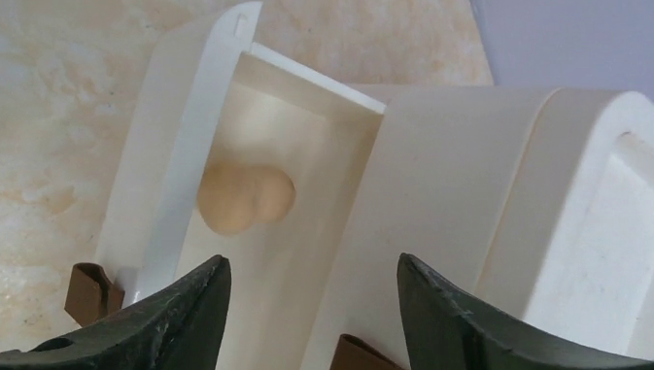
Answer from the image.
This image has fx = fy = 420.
From the lens, pixel (154, 2) is about 28 cm away.
From the lens, pixel (364, 242) is about 21 cm away.
From the lens, pixel (647, 13) is about 37 cm away.
